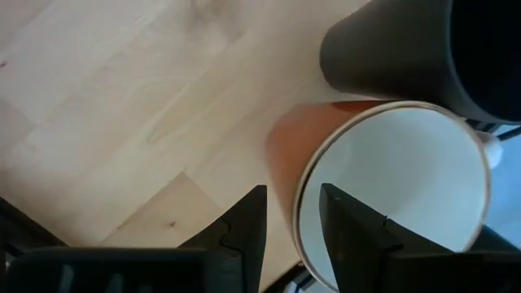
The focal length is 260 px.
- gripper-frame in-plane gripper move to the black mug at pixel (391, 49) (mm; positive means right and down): [+58, -58]
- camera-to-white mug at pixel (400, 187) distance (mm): 134
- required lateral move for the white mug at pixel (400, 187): right
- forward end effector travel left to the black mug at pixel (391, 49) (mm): 53
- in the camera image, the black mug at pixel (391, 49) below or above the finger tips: above
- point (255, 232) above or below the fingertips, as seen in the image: below
